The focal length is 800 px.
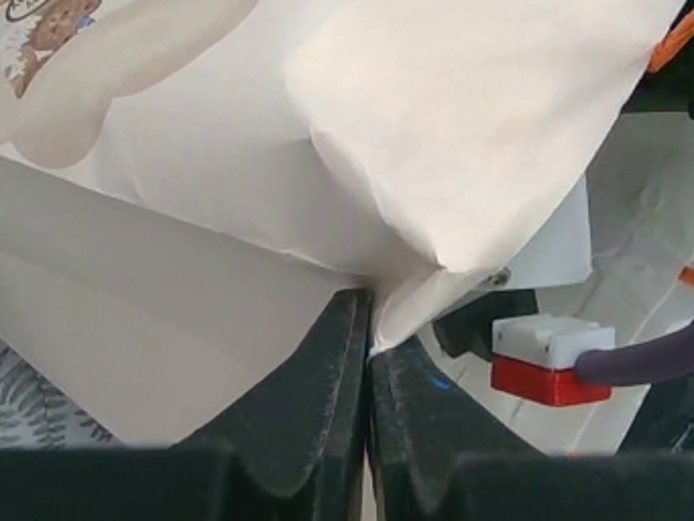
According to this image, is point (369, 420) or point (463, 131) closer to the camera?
point (369, 420)

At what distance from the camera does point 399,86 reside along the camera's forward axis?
0.420ft

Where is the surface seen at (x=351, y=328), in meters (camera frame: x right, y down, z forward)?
(0.001, 0.010, 0.118)

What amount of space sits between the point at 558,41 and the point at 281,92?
0.161ft

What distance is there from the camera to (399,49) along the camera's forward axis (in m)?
0.13

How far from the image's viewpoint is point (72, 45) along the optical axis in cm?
16.5

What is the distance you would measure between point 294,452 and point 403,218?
51 millimetres

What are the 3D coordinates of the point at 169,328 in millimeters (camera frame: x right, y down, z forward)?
(-37, 14, 172)

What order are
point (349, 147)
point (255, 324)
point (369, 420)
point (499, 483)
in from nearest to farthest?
1. point (499, 483)
2. point (369, 420)
3. point (349, 147)
4. point (255, 324)

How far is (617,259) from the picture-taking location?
24.1 centimetres

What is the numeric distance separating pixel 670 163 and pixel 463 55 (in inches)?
5.27

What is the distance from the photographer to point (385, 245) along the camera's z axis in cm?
12.1

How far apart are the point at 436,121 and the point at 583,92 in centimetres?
2.8

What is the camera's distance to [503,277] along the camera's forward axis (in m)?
0.16

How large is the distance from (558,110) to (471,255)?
3.2 cm

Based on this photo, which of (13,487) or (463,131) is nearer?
(13,487)

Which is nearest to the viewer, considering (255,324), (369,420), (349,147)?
(369,420)

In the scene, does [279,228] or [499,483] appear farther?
[279,228]

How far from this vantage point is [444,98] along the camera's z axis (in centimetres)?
12.9

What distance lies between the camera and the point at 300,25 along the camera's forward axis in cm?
13.2

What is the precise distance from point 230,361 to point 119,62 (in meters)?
0.06

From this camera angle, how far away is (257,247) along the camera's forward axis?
0.443 feet

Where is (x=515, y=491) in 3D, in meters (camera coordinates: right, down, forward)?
(0.007, 0.009, 0.032)
